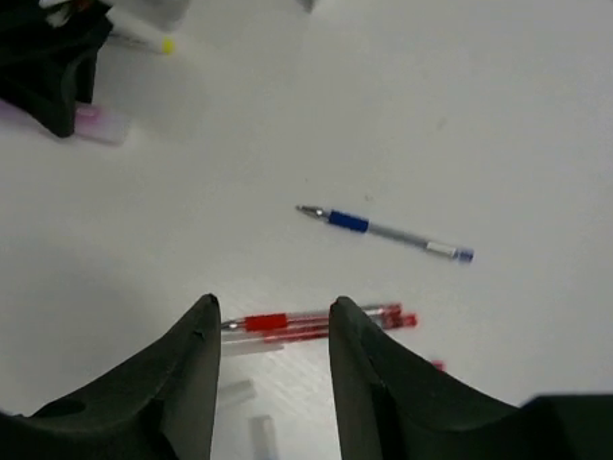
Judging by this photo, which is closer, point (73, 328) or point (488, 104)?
point (73, 328)

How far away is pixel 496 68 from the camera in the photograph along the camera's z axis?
1.496ft

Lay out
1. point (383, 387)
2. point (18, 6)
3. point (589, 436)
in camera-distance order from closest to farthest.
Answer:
point (589, 436), point (383, 387), point (18, 6)

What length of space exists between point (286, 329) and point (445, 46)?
273 millimetres

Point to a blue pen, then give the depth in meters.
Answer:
(383,230), 0.403 meters

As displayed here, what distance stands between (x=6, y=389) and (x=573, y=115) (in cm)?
48.4

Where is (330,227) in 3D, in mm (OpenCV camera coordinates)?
(18, -2, 398)

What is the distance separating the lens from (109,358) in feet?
1.150

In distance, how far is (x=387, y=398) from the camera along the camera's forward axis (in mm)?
79

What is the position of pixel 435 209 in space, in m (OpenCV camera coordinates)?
(0.100, -0.016, 0.416)

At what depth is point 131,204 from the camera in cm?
37.7

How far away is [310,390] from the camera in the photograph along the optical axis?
1.210 ft

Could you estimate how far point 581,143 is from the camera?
45.3 centimetres

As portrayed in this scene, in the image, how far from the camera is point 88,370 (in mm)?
347

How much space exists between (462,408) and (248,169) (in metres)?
0.339

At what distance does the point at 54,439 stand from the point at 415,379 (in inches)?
2.38

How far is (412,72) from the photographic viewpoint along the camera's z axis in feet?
1.448

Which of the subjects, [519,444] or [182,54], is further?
[182,54]
